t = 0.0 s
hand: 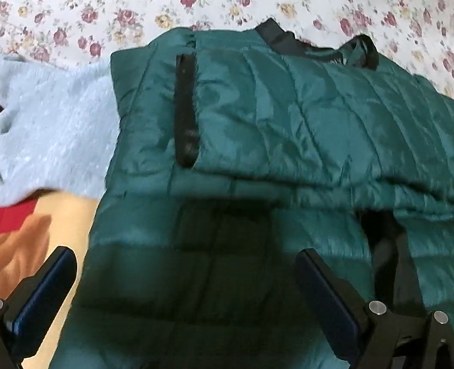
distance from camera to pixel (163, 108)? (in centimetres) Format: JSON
{"value_cm": 21.1}
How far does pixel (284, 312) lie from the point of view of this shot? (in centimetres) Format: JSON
{"value_cm": 14.9}
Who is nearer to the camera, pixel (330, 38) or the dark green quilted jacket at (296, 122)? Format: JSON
{"value": "dark green quilted jacket at (296, 122)"}
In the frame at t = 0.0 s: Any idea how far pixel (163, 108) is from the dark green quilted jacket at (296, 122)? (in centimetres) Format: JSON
{"value_cm": 11.0}
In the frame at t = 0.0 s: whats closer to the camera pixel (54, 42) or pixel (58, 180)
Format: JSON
{"value": "pixel (58, 180)"}
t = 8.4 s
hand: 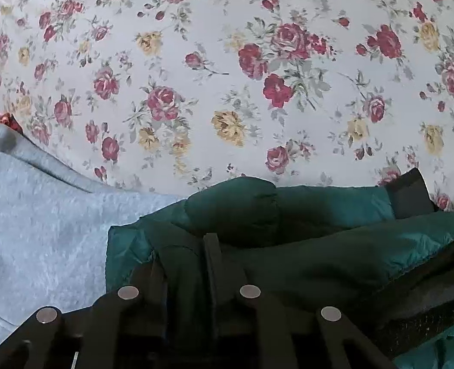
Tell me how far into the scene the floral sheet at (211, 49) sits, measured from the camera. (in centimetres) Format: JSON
{"value_cm": 19.3}
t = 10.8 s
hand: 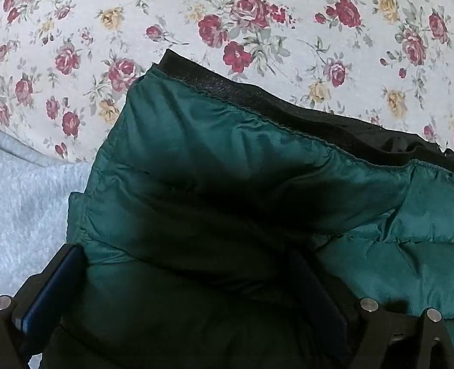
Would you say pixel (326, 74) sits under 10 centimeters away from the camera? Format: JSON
{"value": false}
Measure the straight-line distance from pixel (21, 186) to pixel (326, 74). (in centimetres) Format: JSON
{"value_cm": 24.4}
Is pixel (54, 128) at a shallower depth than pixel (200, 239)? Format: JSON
{"value": false}
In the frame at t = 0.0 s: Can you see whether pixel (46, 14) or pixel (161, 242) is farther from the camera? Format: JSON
{"value": "pixel (46, 14)"}
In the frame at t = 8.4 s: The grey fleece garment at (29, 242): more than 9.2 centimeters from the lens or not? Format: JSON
{"value": true}
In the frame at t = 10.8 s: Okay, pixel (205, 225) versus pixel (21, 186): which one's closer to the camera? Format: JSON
{"value": "pixel (205, 225)"}
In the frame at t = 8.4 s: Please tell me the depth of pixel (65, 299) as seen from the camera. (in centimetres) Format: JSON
{"value_cm": 14.0}
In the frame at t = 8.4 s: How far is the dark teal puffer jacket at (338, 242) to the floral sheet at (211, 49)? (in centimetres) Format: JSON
{"value_cm": 16.8}
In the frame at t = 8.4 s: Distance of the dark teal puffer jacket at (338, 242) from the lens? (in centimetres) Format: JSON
{"value_cm": 12.0}
